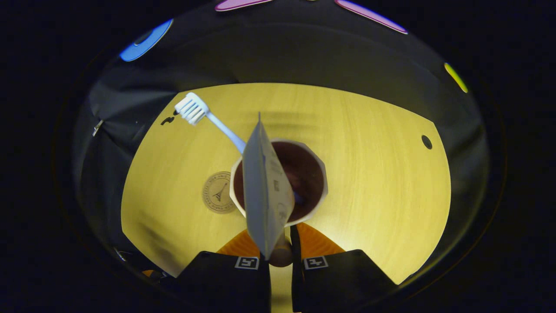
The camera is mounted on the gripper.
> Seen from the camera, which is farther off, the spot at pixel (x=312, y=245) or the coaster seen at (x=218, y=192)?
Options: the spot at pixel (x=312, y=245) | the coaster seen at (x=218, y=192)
the coaster seen at (x=218, y=192)
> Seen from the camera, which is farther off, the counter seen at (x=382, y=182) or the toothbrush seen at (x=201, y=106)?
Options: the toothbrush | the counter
the counter
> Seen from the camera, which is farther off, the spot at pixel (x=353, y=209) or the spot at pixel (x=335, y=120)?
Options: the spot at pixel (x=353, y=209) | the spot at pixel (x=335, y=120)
the spot at pixel (x=335, y=120)
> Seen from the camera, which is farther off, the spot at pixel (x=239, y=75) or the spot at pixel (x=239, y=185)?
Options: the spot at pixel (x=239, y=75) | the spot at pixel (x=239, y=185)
the spot at pixel (x=239, y=75)
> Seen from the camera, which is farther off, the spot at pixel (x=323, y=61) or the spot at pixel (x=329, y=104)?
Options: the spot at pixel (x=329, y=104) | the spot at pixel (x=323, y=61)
the spot at pixel (x=329, y=104)
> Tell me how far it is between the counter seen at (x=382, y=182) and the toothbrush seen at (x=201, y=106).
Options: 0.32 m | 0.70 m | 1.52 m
0.32 m
